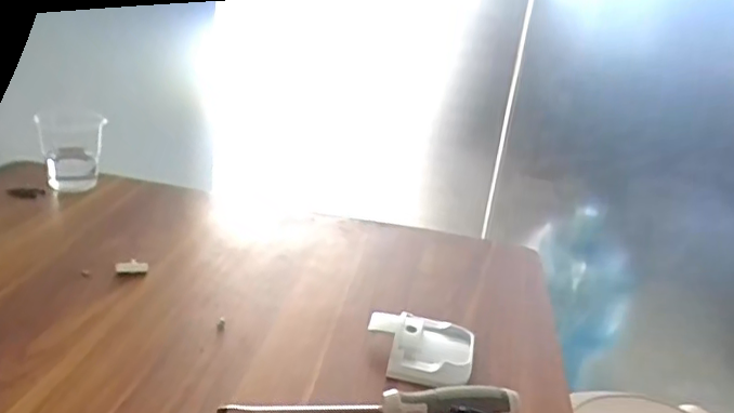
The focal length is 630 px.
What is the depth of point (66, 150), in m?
0.69
